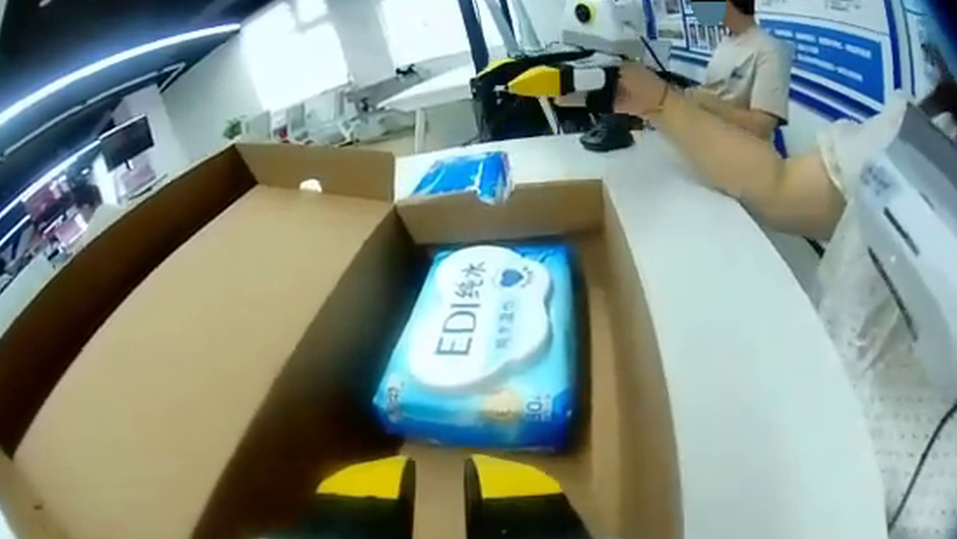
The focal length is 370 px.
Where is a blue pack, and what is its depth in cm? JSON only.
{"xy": [481, 371], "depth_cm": 17.0}
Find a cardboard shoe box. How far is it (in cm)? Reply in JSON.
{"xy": [160, 414], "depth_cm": 12.6}
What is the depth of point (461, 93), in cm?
171.1
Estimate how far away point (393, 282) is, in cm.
25.5
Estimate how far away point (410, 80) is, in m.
3.75
